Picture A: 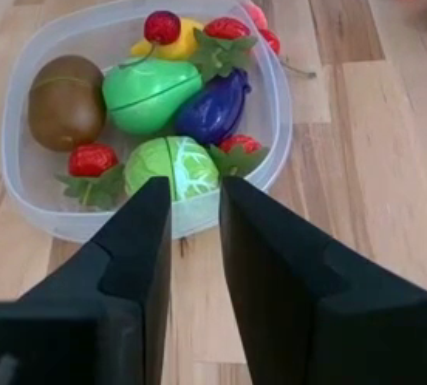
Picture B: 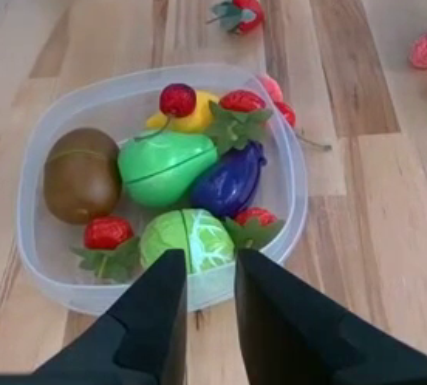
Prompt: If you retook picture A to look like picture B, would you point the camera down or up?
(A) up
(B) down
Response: A

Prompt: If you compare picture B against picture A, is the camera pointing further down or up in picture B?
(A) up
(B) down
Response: A

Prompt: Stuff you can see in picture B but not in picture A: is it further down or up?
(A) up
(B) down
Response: A

